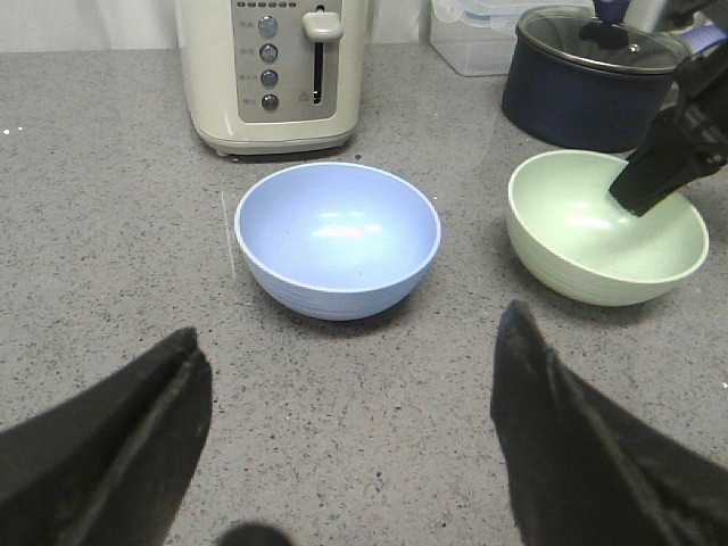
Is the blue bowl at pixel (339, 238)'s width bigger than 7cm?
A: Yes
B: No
A
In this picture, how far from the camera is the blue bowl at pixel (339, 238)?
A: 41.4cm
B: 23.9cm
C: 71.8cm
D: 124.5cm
A
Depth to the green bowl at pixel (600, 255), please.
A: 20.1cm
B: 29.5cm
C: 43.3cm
C
